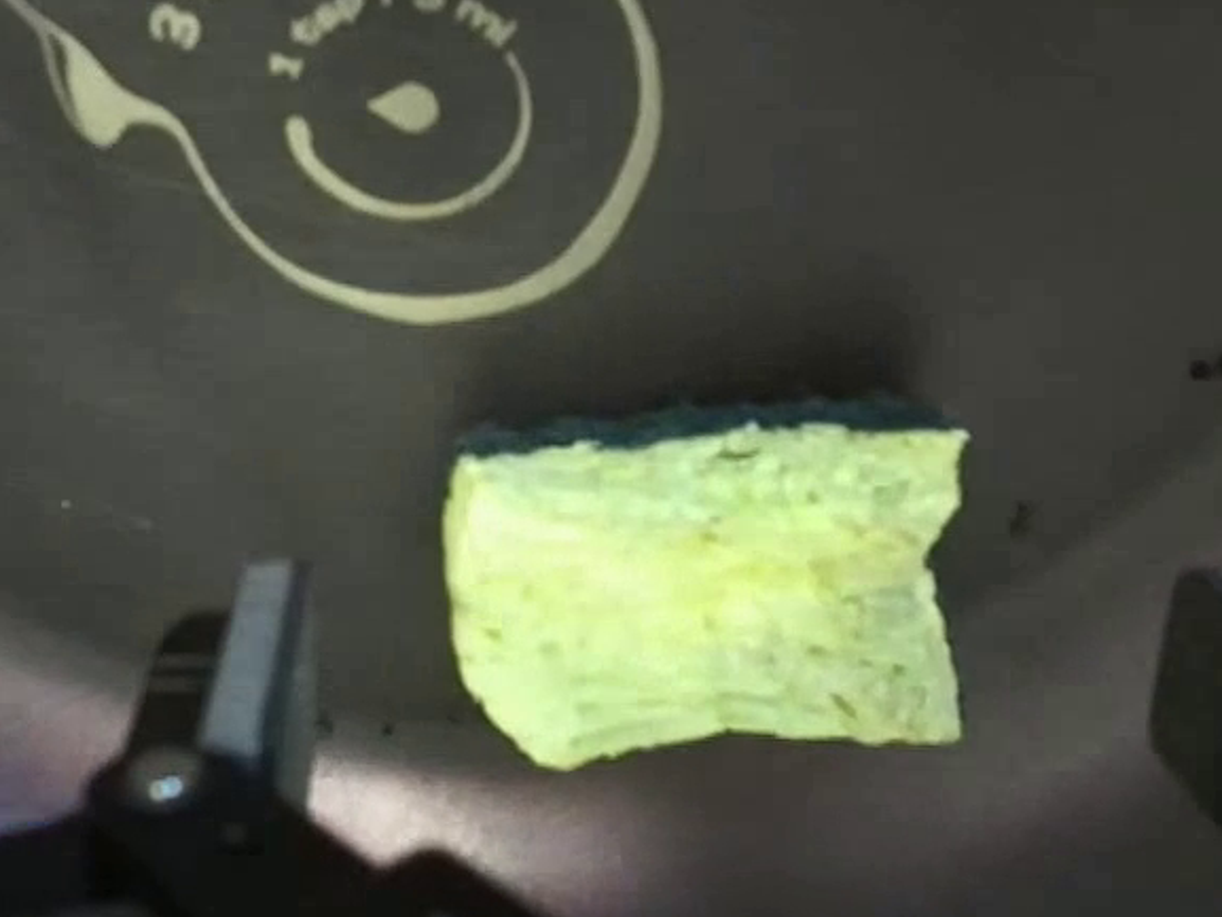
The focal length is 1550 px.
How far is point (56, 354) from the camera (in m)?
0.209
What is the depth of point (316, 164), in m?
0.186
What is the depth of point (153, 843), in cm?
10.8
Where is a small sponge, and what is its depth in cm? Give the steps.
Position in the image: (683, 545)
Edges: (452, 601), (927, 569)
Size in the image = √((927 - 452)² + (601 - 569)²) = 476 px
Real size ≈ 5.9 cm
Distance = focal length × real size / size in the image = 1550 × 5.9 / 476 = 19.2 cm
